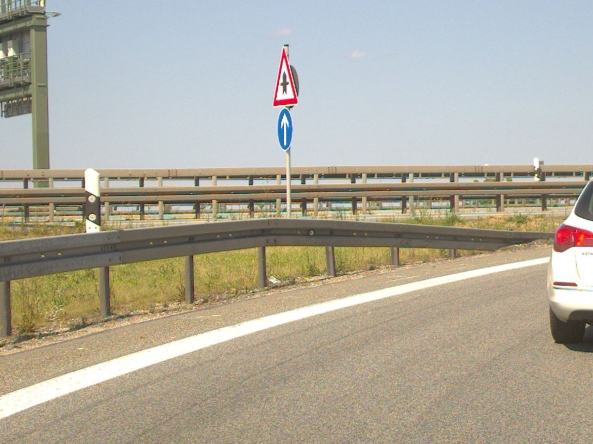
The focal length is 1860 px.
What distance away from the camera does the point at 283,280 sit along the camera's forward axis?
792 inches

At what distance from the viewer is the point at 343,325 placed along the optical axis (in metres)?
15.4

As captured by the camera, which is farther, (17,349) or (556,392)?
(17,349)

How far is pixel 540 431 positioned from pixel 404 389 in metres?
1.69

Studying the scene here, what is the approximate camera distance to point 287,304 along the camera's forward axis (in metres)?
17.1

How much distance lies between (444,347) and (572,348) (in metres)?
0.96

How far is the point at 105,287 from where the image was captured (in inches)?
747

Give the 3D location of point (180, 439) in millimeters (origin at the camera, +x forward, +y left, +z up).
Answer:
(9475, 586, -1097)

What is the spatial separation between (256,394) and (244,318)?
14.8 ft

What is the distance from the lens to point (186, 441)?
9.62 metres

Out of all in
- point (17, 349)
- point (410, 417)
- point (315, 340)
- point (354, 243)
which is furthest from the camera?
point (354, 243)

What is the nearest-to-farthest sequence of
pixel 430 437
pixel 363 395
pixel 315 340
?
pixel 430 437 → pixel 363 395 → pixel 315 340

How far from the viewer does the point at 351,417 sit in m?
10.4

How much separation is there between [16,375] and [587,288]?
4248mm

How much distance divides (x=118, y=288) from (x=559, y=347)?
6.21 metres

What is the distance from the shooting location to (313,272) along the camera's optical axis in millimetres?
21805

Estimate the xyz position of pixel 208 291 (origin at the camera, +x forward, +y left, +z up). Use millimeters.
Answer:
(18458, 868, -680)

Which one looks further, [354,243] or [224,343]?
[354,243]

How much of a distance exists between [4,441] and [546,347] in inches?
232

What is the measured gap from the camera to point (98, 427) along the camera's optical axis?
9755 millimetres

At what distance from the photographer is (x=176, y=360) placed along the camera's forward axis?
12735mm

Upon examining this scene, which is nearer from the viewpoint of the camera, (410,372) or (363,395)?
(363,395)

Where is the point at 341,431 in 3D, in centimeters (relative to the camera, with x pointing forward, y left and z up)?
(989, -24, -110)
